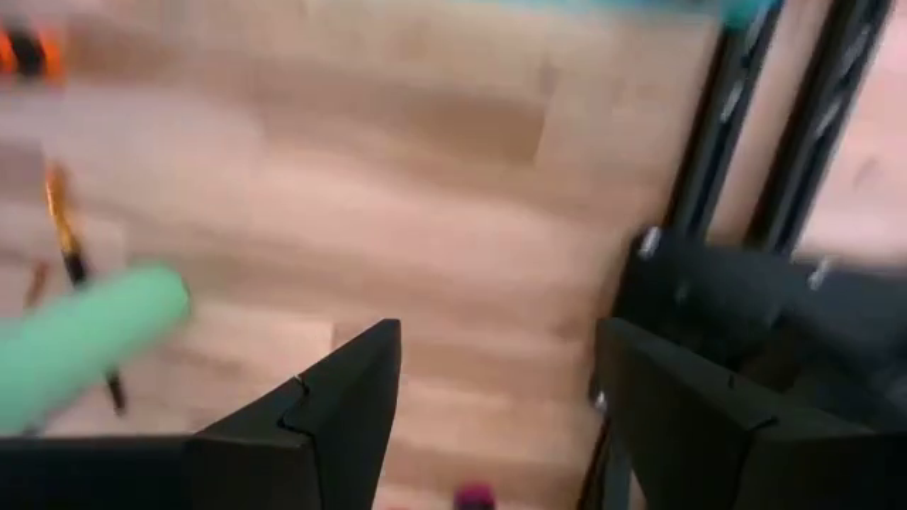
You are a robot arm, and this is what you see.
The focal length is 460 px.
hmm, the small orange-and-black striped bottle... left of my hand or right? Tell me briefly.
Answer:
Should be left.
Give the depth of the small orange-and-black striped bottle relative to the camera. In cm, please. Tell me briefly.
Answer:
The small orange-and-black striped bottle sits about 25.4 cm away.
